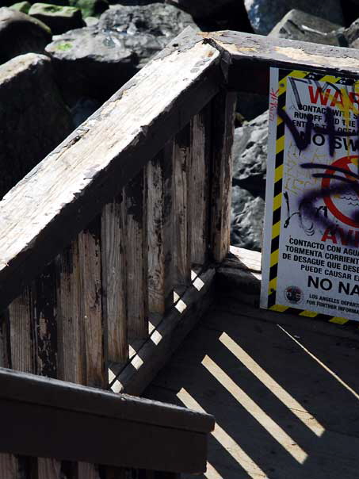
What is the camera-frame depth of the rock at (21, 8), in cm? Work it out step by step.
Edge pixels: (9, 6), (28, 12)
Real size across the view ≈ 28.6 cm
Size in pixels = √((28 - 9)² + (12 - 6)²) = 20 px
Focal length ≈ 900 px
Depth = focal length · real size / size in pixels = 900 · 28.6 / 20 = 1287.0 cm
